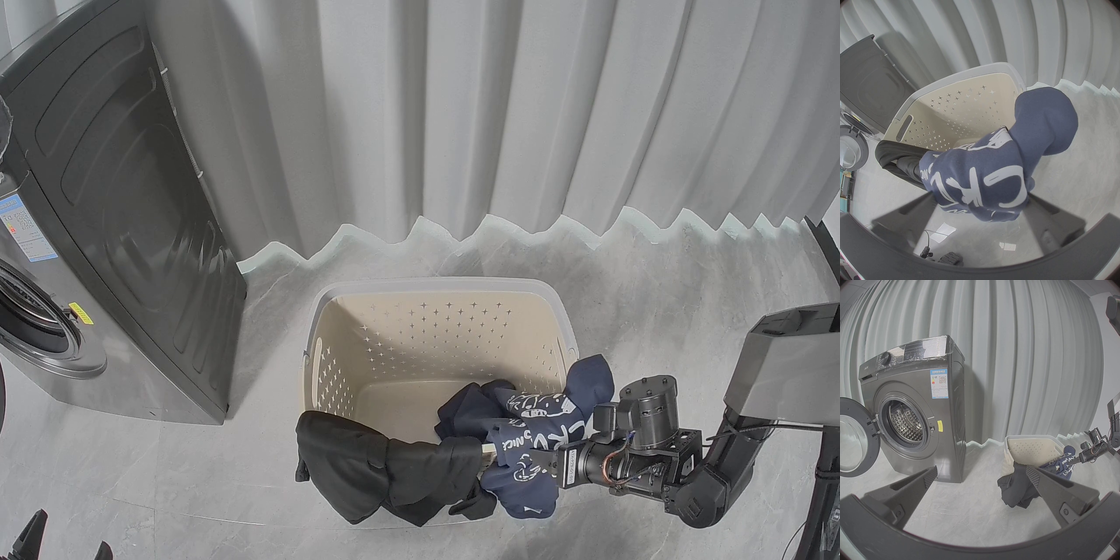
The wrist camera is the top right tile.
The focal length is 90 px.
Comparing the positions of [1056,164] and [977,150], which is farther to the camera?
[1056,164]

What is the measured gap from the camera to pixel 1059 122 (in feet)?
0.217

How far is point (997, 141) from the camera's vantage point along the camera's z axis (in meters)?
0.082

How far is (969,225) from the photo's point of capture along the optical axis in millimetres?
342

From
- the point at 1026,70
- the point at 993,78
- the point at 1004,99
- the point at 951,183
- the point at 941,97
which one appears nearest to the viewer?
the point at 951,183

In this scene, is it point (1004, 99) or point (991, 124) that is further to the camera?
point (991, 124)

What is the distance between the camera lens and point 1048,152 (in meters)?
0.080

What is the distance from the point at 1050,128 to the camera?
0.068m

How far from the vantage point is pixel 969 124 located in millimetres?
436

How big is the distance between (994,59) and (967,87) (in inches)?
15.43

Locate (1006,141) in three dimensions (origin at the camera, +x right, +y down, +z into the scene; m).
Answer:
(0.022, 0.001, 0.077)

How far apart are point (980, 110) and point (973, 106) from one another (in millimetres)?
33

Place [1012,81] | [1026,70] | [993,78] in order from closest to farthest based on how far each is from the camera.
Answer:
1. [1012,81]
2. [993,78]
3. [1026,70]

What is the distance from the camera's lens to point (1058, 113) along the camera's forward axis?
66mm

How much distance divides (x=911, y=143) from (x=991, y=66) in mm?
380

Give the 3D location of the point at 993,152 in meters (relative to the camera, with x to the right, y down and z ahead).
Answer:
(0.011, 0.010, 0.074)

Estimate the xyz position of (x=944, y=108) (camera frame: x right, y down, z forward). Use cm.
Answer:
(-14.4, -13.1, 36.2)

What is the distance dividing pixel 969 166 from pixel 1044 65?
2.459 feet

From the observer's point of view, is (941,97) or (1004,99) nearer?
(1004,99)

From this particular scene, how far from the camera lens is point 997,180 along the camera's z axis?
0.208 ft

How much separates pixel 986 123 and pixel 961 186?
0.362 meters

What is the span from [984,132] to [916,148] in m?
0.309

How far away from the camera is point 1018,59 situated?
455 mm
